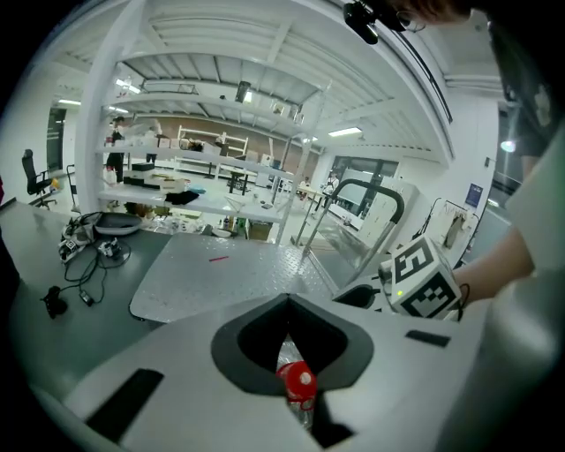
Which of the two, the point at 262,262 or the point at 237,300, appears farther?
the point at 262,262

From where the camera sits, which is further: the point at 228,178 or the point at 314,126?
the point at 228,178

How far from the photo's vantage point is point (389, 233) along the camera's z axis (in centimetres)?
273.3

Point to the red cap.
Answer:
[298,381]

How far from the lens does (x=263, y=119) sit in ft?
3.25

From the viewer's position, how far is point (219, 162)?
0.90m

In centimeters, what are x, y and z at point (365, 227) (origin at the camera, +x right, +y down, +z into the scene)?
(221.9, -0.2, 334.9)

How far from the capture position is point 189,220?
1463 millimetres

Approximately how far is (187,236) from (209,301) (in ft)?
1.79

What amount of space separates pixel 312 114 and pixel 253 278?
13.494ft

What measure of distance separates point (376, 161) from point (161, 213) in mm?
5600

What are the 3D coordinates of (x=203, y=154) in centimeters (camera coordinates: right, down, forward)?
(-60.8, -54.7, 83.0)

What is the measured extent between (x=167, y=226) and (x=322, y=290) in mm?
1549

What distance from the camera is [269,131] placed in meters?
1.32

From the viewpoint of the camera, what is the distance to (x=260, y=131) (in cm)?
129.8

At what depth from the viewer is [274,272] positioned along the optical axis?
0.78 meters

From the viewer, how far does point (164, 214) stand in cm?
137.1

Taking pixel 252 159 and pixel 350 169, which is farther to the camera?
pixel 350 169
